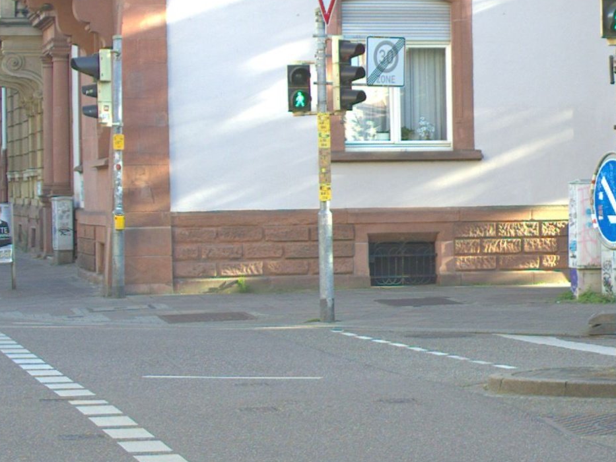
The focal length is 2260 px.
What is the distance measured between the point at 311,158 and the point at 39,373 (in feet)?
43.7

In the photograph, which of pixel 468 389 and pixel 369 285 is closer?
pixel 468 389

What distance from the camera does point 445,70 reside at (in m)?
32.2

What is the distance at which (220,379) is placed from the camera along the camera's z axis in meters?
17.5

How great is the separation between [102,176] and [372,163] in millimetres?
6476

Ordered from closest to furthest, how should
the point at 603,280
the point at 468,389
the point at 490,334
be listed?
the point at 468,389, the point at 490,334, the point at 603,280

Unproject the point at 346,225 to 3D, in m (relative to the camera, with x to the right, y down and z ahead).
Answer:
(0.44, -0.06, 25.96)

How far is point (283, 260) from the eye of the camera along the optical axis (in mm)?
31049

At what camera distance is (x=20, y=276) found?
36.6 metres

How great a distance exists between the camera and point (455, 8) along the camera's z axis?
31.8 metres

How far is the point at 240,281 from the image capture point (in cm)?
3093

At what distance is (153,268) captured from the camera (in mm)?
30638

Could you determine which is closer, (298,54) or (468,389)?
(468,389)

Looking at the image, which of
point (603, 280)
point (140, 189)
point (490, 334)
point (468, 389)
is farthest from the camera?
point (140, 189)

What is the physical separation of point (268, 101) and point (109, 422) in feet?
56.1

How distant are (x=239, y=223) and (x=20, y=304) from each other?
3.24 m

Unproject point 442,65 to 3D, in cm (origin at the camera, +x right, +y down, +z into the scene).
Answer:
(191, -234, 3214)

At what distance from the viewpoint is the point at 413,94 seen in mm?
31755

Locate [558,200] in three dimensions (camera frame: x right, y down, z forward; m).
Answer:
(3.53, -0.42, 31.86)

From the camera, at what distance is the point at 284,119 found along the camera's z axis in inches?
1225

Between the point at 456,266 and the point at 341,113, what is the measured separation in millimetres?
2682

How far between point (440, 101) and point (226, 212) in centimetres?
360

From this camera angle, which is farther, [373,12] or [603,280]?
[373,12]
